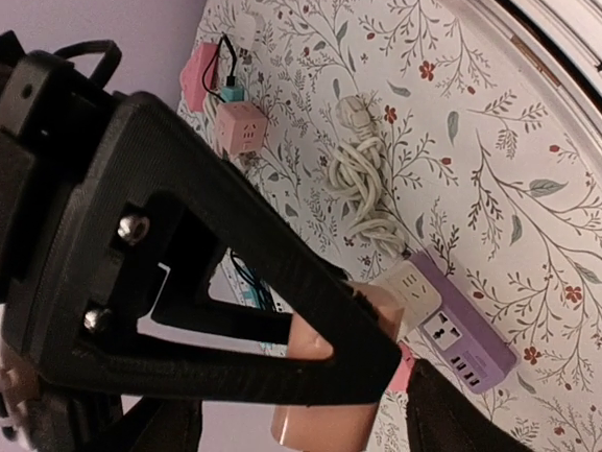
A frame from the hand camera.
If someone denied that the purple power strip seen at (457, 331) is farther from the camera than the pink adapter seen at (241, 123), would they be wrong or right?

right

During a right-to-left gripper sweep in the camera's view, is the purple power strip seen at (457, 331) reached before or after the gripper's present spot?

before

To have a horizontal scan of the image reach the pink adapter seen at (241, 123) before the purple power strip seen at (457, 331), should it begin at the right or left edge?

left

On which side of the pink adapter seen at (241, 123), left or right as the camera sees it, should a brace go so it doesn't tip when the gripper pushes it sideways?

left

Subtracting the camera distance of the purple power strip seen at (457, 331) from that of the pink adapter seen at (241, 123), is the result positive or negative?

positive

